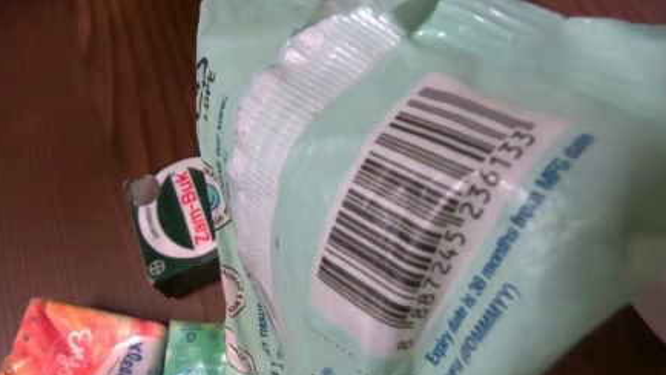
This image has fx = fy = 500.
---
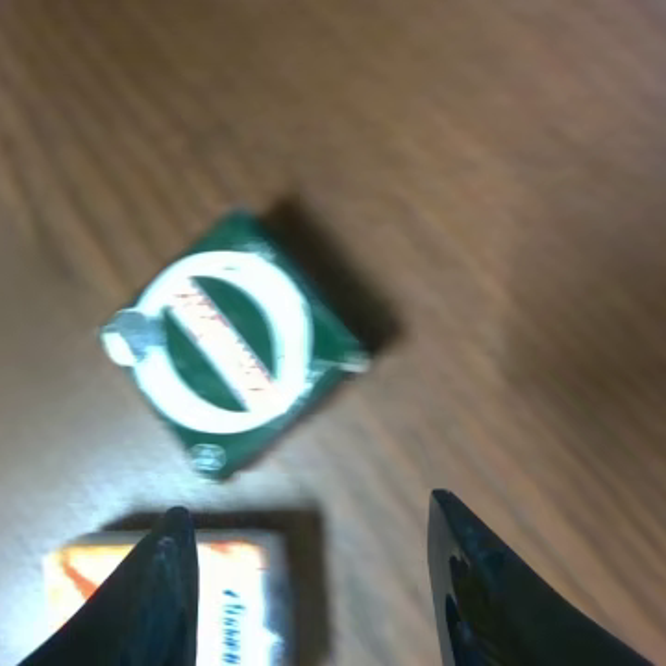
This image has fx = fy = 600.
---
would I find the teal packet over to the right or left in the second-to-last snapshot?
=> right
